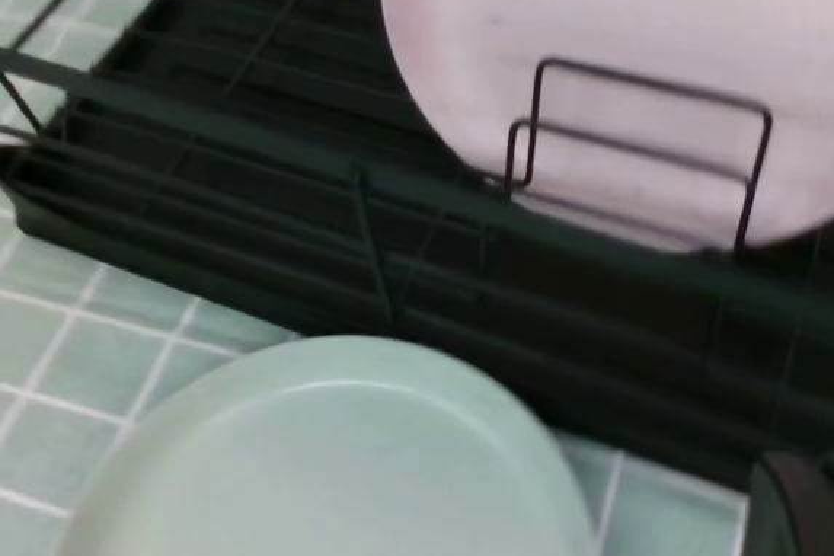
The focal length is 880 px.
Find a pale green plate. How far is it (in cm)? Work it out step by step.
Pixel: (313, 488)
Endpoints: (96, 473), (572, 473)
Size in pixels = 572 - 96 = 476 px
Real size ≈ 18.6 cm
Depth = focal length * real size / size in pixels = 880 * 18.6 / 476 = 34.4 cm
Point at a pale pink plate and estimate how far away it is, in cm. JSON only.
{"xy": [662, 51], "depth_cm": 34.8}
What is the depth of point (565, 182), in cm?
39.0
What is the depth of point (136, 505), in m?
0.350
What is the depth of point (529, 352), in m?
0.364
